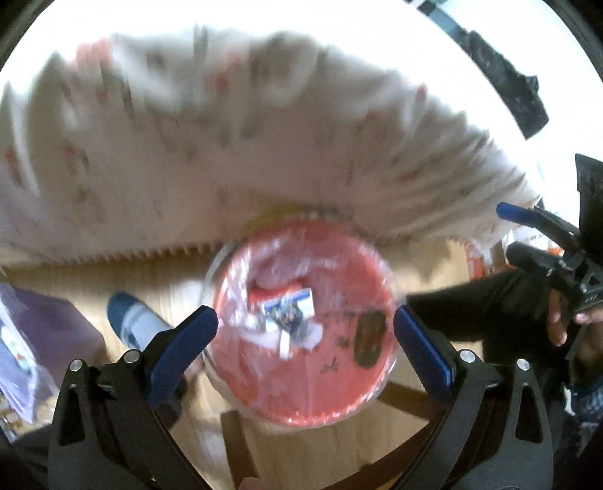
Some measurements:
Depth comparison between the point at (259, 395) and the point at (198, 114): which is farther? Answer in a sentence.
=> Comparing how far the point at (259, 395) and the point at (198, 114) are from the camera, the farther is the point at (259, 395).
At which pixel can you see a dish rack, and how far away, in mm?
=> I don't see the dish rack anywhere in the frame.
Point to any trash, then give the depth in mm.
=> (288, 317), 478 mm
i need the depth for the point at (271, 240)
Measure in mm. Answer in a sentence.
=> The photo places the point at (271, 240) at a depth of 312 mm.
